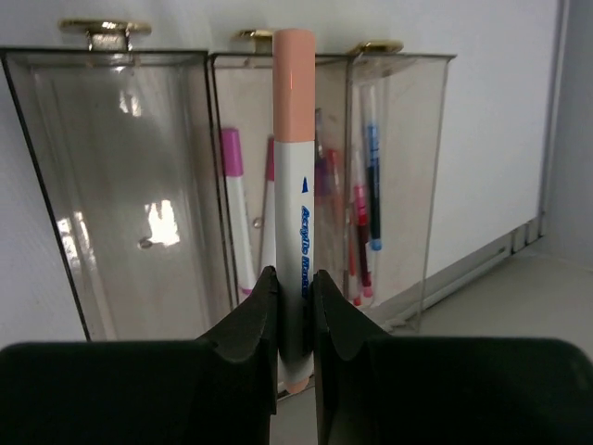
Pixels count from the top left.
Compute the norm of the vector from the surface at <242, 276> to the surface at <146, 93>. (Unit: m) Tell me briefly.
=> They're about 0.136 meters apart.
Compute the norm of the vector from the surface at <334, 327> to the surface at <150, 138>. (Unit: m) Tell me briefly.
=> They're about 0.187 meters apart.
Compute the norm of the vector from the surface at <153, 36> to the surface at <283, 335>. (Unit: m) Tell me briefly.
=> They're about 0.188 meters apart.
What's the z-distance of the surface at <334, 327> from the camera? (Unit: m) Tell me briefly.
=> It's about 0.087 meters away.
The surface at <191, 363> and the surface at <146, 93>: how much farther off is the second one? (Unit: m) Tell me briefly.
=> The surface at <146, 93> is farther by 0.179 meters.
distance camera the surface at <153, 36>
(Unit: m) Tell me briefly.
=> I'd say 0.208 meters.
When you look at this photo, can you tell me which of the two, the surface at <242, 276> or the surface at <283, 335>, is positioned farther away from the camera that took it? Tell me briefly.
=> The surface at <242, 276> is deeper.
